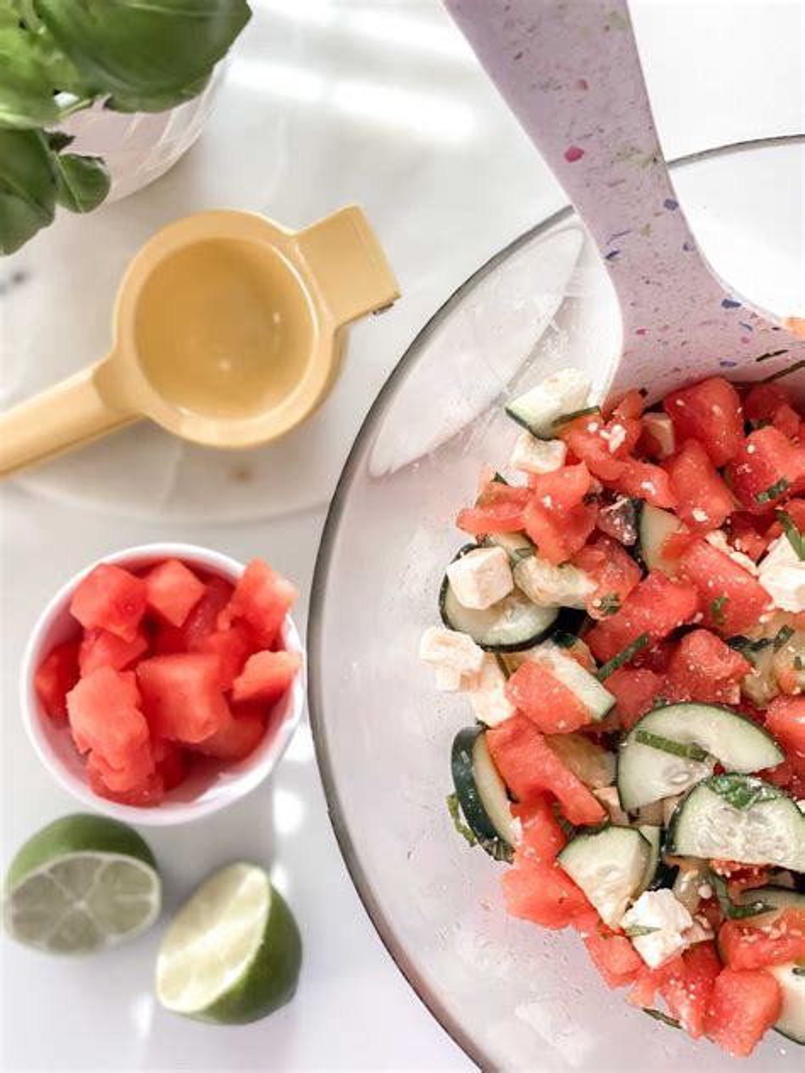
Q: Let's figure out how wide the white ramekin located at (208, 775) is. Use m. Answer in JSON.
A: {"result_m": 0.091}
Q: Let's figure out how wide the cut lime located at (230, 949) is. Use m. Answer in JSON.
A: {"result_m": 0.052}
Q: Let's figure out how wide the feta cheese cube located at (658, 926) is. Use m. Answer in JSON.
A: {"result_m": 0.019}
